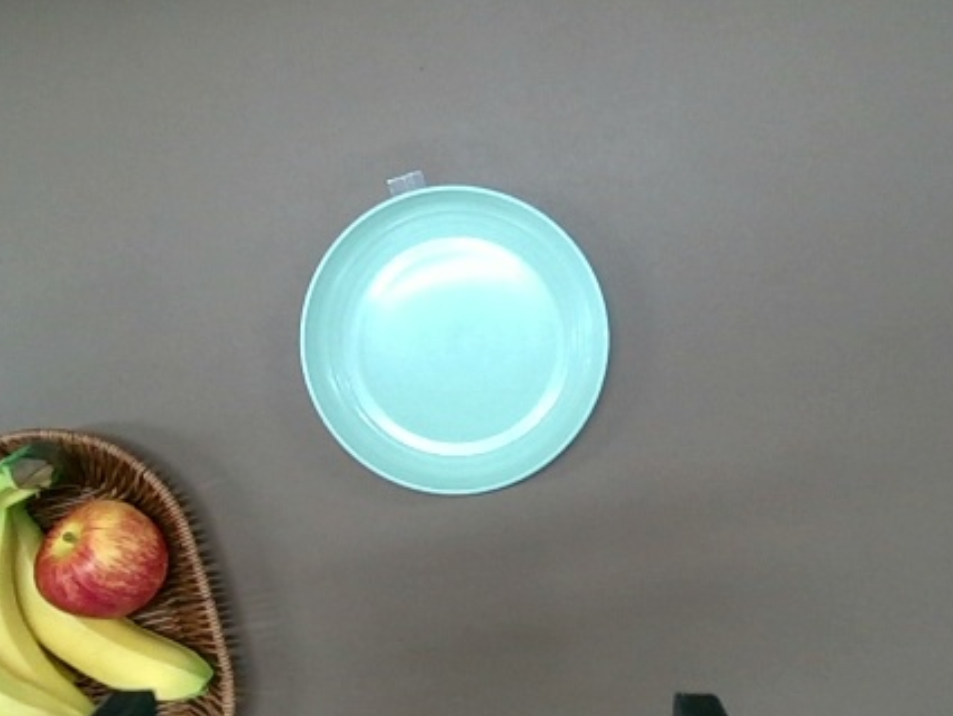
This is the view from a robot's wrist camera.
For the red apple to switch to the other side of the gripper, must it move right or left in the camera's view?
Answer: right
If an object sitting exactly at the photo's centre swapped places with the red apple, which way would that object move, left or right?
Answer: left
